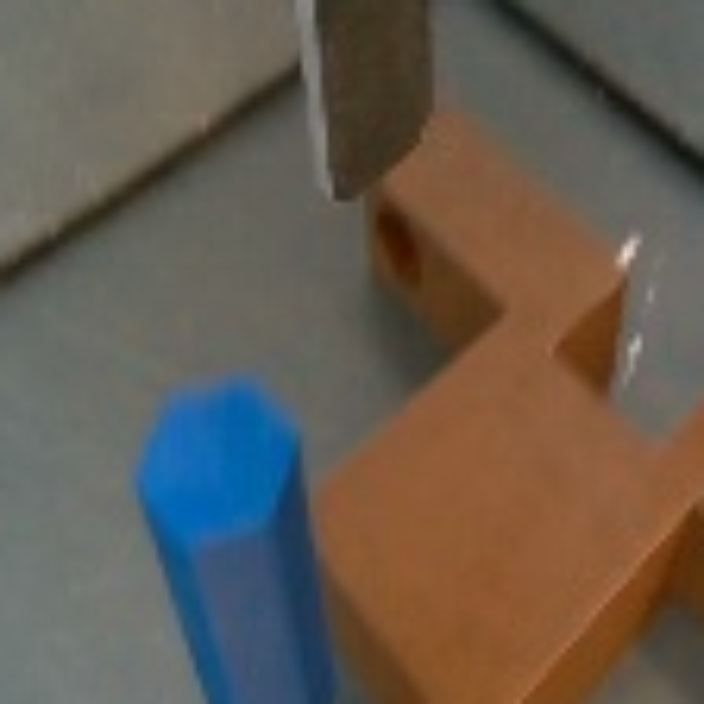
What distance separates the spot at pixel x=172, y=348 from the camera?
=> Around 0.291 meters
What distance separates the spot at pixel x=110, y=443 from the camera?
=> Around 0.274 meters
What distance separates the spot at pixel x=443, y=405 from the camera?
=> Around 0.232 meters
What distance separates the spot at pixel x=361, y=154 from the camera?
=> Around 0.174 meters
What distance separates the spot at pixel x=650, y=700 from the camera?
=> Around 0.219 meters
